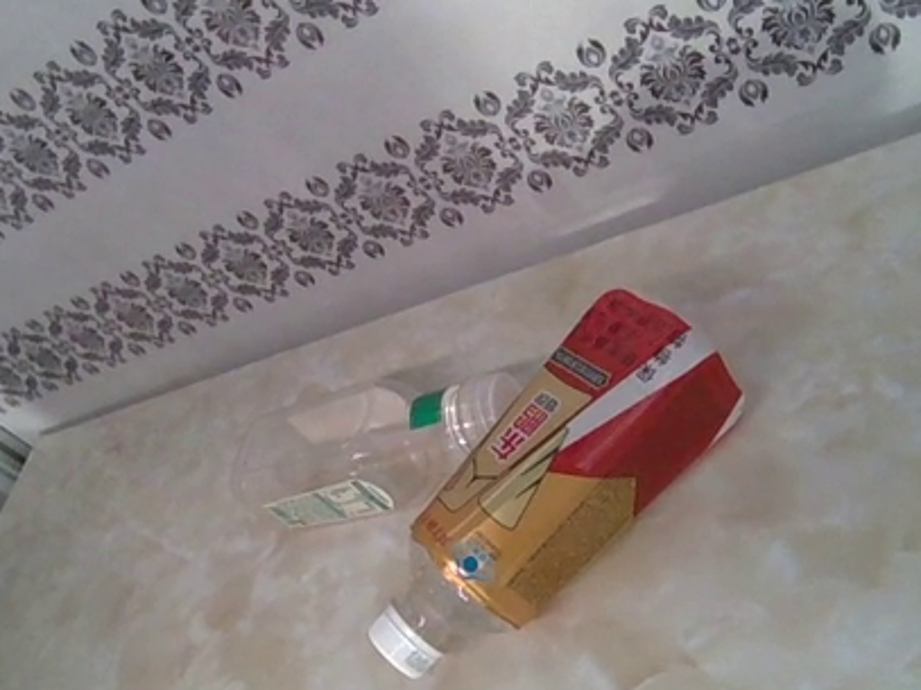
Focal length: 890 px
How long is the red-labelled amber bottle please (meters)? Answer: 0.178
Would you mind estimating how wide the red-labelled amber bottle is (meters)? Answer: 0.068
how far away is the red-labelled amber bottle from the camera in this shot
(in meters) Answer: 0.344
